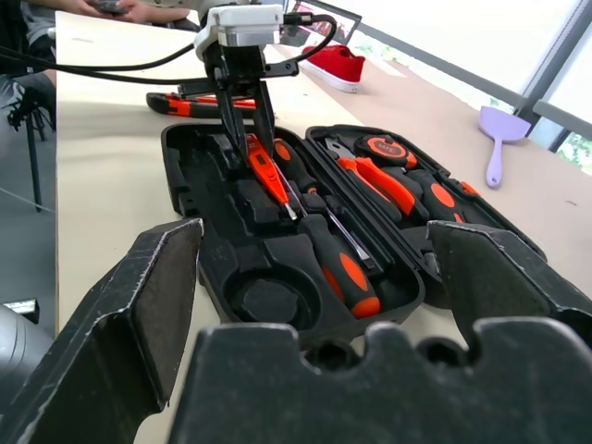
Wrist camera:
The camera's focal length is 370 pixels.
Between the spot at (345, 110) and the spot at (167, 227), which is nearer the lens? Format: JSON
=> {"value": "spot at (167, 227)"}
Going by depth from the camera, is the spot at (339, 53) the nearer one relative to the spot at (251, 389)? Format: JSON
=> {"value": false}
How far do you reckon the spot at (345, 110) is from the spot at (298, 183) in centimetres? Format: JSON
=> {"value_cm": 30.0}
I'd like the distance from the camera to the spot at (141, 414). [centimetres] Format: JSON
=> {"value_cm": 6.5}
